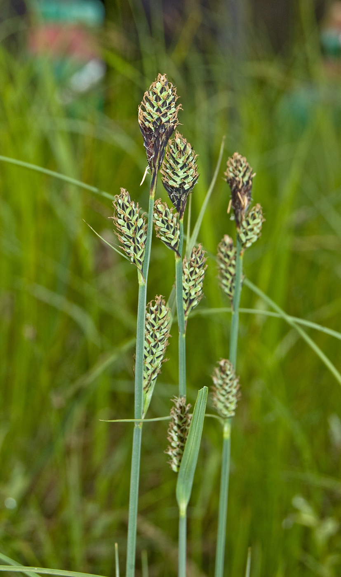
Compute the depth of the spot at pixel 190,274 in camera coordinates. Round it. Spell it out.

six inches

Say the depth of the slender green stem at pixel 180,316. Round it. Spell it out.

five inches

How far is the spot at pixel 180,177 to the slender green stem at pixel 180,316? Round it. Spell it out.

one inch

Estimate the distance from the camera to the drooping spikelet at pixel 154,345. Round it. Spell it out.

five inches

